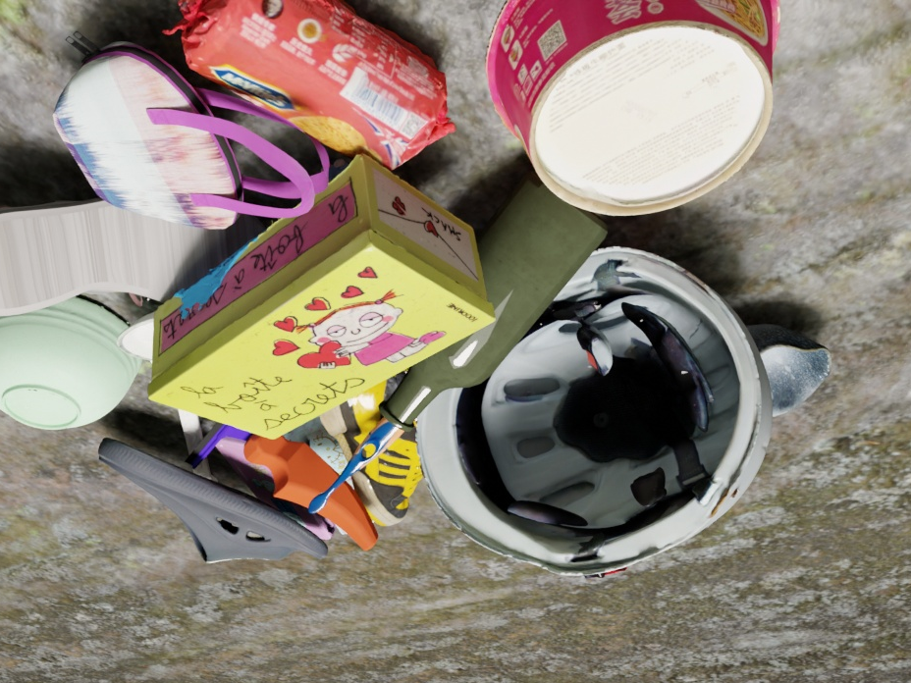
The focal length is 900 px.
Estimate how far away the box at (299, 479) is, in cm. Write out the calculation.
Edge pixels: (219, 443), (374, 545)
True size parallel to the image plane: about 20.0 cm
Size in pixels = sqrt((374 - 219)^2 + (545 - 443)^2) = 186 px
Distance = focal length * true size / size in pixels = 900 * 20.0 / 186 = 96.8 cm
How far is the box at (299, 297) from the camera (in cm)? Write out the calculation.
Edge pixels: (194, 414), (455, 216)
True size parallel to the image plane: about 22.4 cm
Size in pixels = sqrt((455 - 194)^2 + (414 - 216)^2) = 328 px
Distance = focal length * true size / size in pixels = 900 * 22.4 / 328 = 61.5 cm
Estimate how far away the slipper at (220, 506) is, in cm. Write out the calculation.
Edge pixels: (98, 455), (327, 551)
True size parallel to the image plane: about 25.6 cm
Size in pixels = sqrt((327 - 98)^2 + (551 - 455)^2) = 248 px
Distance = focal length * true size / size in pixels = 900 * 25.6 / 248 = 92.9 cm
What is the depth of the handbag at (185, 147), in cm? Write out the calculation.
Edge pixels: (63, 88), (307, 212)
True size parallel to the image plane: about 16.7 cm
Size in pixels = sqrt((307 - 63)^2 + (212 - 88)^2) = 274 px
Distance = focal length * true size / size in pixels = 900 * 16.7 / 274 = 54.9 cm
